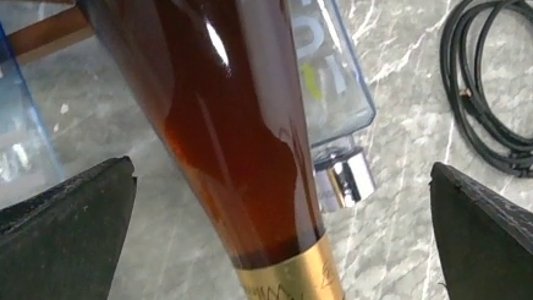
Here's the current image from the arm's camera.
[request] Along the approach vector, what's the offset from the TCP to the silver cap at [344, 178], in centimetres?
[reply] 5.0 cm
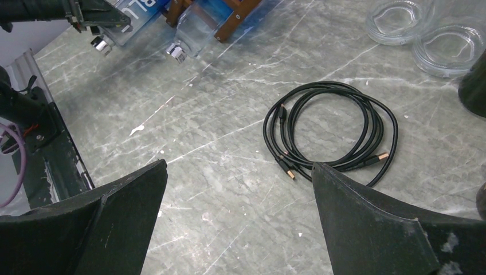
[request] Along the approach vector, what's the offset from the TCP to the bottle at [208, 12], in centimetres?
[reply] 36.3 cm
